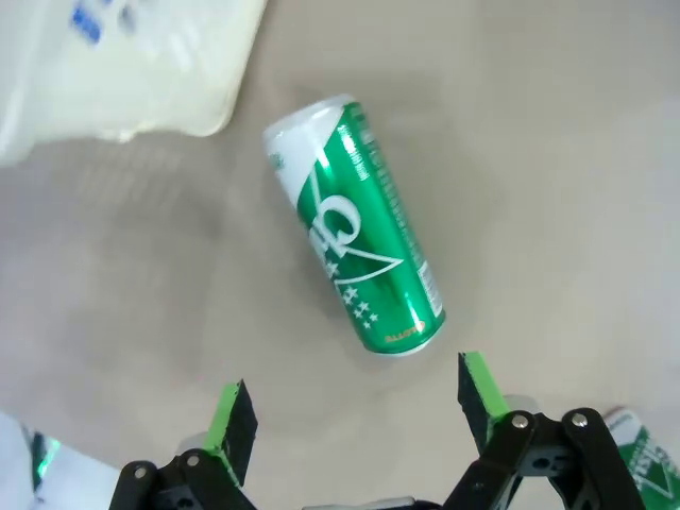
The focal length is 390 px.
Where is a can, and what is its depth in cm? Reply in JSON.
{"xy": [324, 153], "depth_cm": 16.7}
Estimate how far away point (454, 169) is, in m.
0.219
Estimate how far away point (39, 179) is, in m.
0.193
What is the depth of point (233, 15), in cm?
17.6
